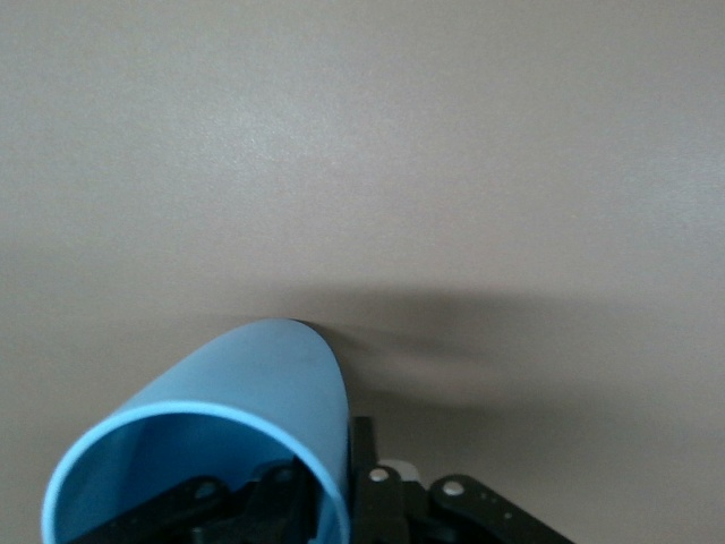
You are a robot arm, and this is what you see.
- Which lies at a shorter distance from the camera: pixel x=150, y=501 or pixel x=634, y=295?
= pixel x=150, y=501
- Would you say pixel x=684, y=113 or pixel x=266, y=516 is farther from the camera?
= pixel x=684, y=113
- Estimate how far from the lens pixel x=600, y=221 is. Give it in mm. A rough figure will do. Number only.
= 207
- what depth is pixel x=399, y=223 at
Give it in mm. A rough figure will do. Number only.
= 210
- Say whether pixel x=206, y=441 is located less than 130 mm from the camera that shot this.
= No
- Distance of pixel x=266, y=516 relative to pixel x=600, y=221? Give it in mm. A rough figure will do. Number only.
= 191
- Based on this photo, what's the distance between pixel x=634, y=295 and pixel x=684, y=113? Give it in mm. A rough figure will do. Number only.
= 86
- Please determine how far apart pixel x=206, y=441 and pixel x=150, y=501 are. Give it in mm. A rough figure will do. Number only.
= 80
